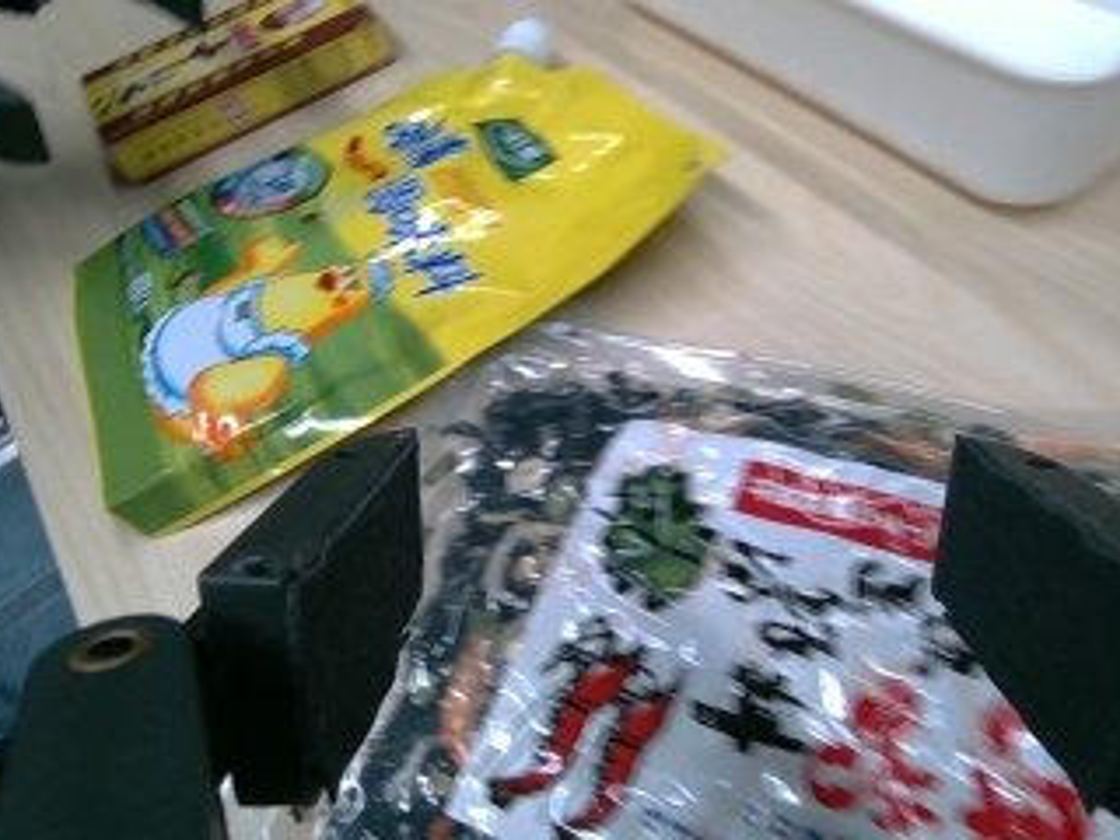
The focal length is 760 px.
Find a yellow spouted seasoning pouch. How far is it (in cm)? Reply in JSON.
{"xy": [288, 302], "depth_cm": 22.7}
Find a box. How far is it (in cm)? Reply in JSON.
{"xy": [187, 96], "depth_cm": 30.3}
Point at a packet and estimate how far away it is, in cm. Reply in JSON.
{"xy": [691, 673], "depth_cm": 15.5}
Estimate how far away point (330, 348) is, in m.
0.22
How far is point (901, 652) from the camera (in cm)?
14.9
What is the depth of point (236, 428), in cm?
21.1
